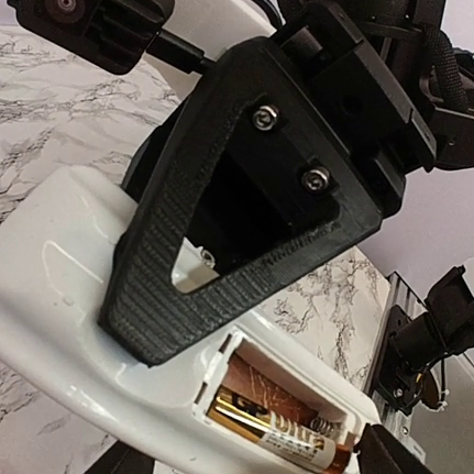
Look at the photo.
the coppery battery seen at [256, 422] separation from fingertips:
1.5 centimetres
